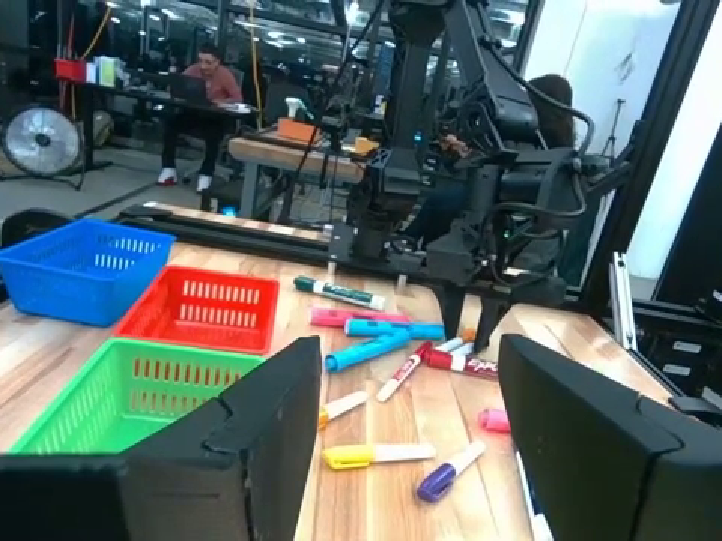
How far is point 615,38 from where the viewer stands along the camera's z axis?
139.62 inches

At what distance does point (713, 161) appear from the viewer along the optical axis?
2672 mm

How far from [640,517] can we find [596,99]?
424.3cm

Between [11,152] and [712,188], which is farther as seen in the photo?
[11,152]

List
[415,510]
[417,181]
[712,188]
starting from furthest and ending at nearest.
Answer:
[712,188], [417,181], [415,510]

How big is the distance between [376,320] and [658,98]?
0.50 metres

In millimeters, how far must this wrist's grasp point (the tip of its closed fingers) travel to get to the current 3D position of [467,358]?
419

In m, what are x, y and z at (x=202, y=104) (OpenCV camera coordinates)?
(-1.099, -1.153, 3.403)

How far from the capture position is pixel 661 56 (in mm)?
661

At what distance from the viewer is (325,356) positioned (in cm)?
47.1

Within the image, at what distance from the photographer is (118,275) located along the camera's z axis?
0.46 m

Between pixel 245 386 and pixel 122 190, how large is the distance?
422.5 cm

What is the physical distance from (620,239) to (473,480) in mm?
515

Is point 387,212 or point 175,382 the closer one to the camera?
point 175,382

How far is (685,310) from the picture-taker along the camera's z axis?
2.574 ft

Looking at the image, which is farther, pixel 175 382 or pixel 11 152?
pixel 11 152

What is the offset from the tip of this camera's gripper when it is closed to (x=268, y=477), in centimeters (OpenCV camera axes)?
(-2.5, 0.9, -4.1)

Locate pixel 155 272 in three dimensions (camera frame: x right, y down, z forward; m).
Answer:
(-0.223, 0.003, 0.532)

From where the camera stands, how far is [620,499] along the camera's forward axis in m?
0.06

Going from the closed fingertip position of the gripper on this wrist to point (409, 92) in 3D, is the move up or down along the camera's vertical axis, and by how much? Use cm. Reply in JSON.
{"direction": "up", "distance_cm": 26.1}

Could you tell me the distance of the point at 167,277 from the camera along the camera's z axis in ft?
1.58

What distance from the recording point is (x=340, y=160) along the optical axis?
188.2cm

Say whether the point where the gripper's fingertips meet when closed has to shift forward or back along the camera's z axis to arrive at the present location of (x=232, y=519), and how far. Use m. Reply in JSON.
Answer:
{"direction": "back", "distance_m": 0.053}

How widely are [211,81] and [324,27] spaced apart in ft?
3.45

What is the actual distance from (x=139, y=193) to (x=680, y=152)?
3.79 metres

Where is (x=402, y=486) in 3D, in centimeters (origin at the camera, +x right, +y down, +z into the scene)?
(3.0, 15.3, 34.3)

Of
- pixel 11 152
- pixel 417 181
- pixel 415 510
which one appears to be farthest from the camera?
pixel 11 152
